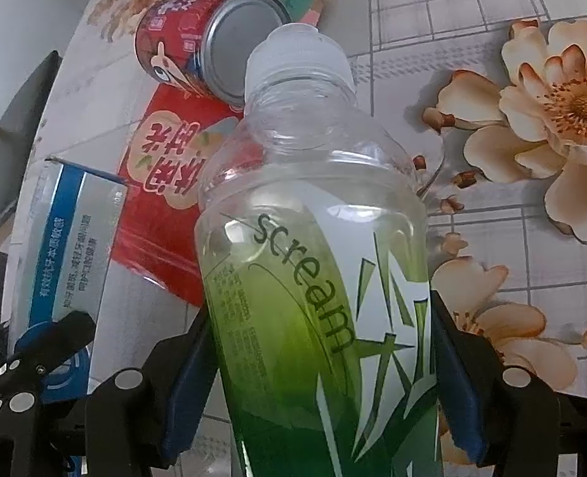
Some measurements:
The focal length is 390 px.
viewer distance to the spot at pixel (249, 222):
9 centimetres
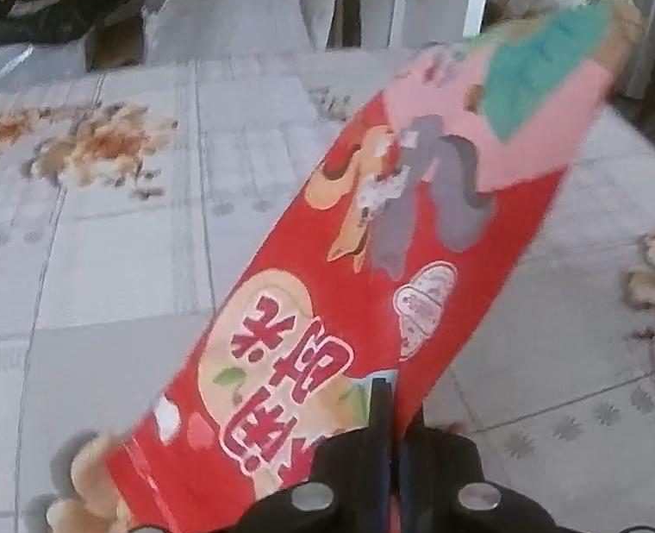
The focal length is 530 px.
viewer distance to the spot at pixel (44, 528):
16 centimetres
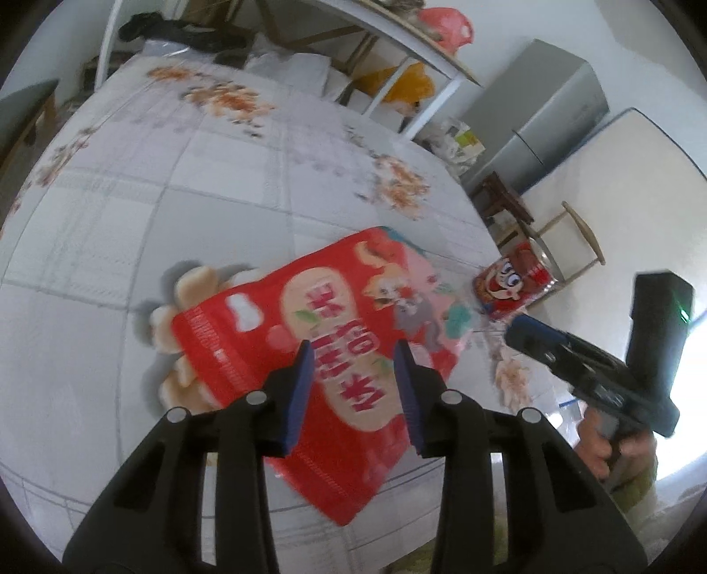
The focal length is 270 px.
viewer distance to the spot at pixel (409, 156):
45 centimetres
